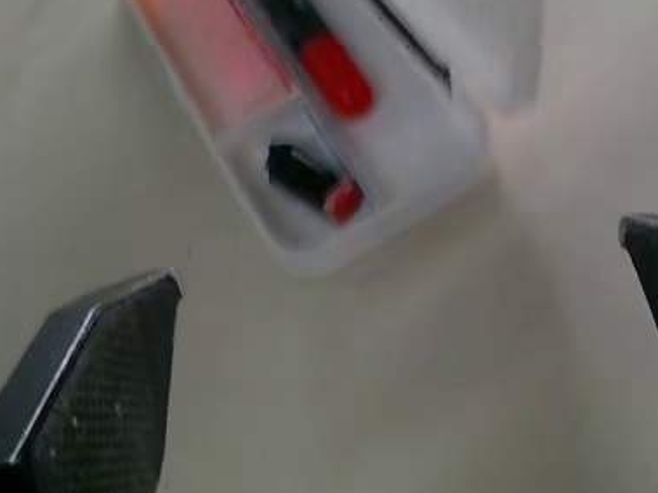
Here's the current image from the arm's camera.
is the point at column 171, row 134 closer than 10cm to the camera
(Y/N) N
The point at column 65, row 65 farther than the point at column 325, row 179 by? 5.2cm
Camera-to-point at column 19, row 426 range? 6.4cm
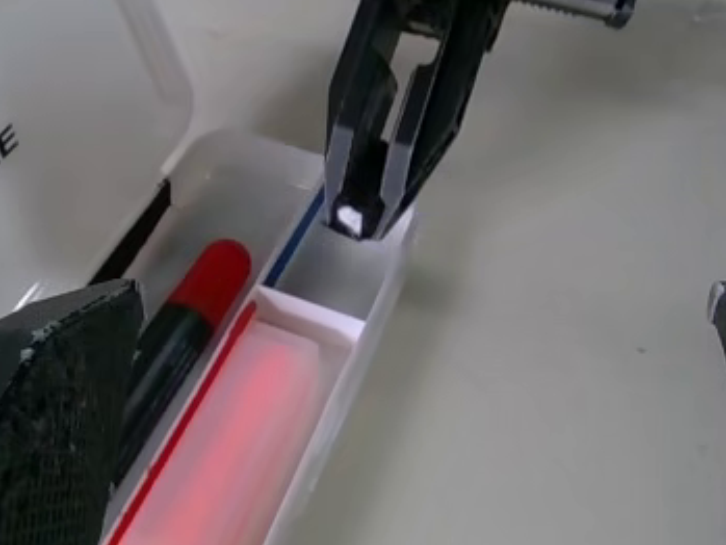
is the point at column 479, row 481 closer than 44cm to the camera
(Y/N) Y
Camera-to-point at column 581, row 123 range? 33.3cm
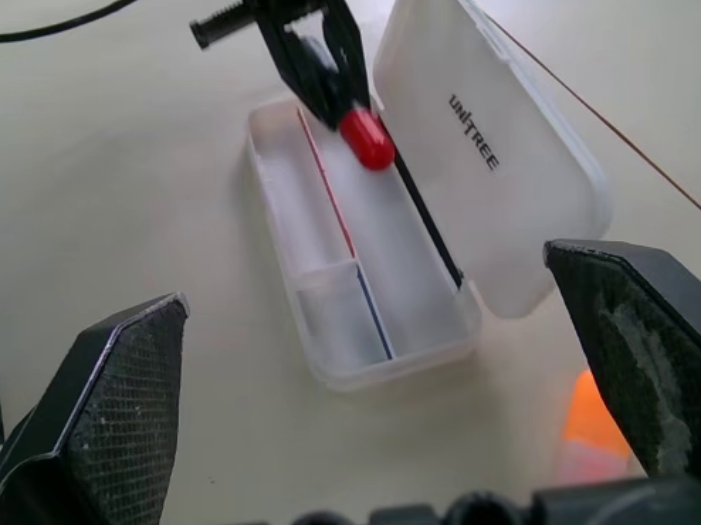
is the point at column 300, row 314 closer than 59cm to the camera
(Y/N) Y
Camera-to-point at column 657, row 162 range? 36.7cm
